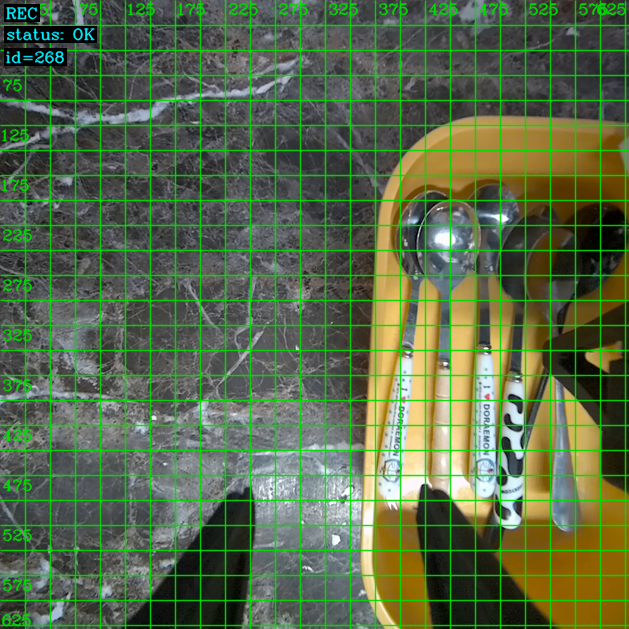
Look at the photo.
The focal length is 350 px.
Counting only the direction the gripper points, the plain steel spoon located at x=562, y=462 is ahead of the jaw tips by 9.7 cm.
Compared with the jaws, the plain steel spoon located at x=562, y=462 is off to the right.
